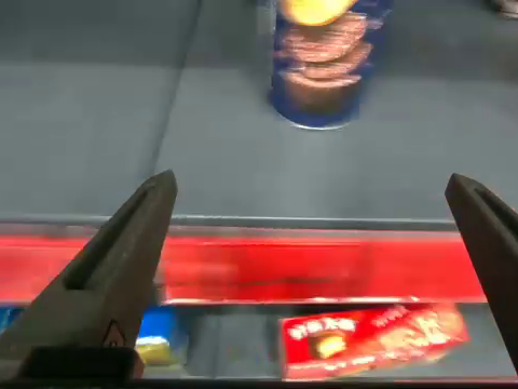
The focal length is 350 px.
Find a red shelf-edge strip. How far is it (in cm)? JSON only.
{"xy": [233, 270], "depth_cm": 18.6}
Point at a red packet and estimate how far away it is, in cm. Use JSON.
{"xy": [341, 344], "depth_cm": 44.8}
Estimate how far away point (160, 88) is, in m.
0.24
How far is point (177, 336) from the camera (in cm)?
46.8
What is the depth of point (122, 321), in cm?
8.1
